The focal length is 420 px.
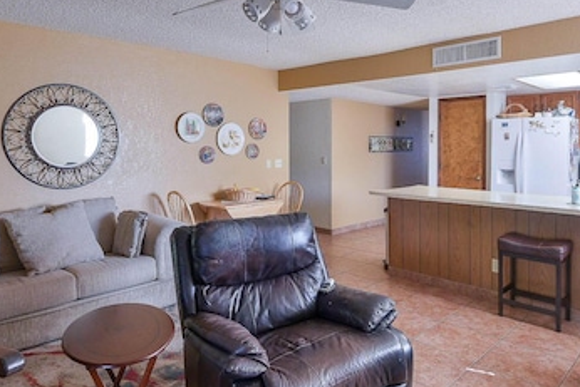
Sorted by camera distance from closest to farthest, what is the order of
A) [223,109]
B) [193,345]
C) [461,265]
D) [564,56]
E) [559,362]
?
[193,345], [559,362], [564,56], [461,265], [223,109]

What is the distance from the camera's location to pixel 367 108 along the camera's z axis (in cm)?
696

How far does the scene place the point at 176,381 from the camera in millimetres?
2690

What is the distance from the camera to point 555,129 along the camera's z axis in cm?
443

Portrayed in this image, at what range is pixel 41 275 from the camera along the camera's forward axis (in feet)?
10.7

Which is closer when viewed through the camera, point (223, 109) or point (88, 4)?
point (88, 4)

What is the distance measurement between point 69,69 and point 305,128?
3.71 meters

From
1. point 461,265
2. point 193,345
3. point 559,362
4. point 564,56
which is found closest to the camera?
point 193,345

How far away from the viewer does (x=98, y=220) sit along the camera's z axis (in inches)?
156

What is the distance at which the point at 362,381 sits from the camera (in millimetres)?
1912

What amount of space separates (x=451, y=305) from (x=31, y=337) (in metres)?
3.24

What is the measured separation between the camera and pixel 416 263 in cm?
442

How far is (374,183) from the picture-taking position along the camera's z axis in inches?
287

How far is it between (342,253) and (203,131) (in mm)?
2343

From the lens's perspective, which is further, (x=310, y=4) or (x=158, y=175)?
(x=158, y=175)

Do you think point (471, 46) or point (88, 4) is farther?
point (471, 46)

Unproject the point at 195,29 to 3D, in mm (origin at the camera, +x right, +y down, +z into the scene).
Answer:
(-832, -1474, 3645)

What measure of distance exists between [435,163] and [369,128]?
62.9 inches

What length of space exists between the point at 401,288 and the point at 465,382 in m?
1.63

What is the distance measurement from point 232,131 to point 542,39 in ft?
11.1

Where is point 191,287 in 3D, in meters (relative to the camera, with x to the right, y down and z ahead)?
(-0.48, 0.45, 2.19)

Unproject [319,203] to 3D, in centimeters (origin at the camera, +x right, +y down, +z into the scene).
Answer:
(49, 12, 670)

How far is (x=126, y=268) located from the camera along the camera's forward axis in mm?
3522
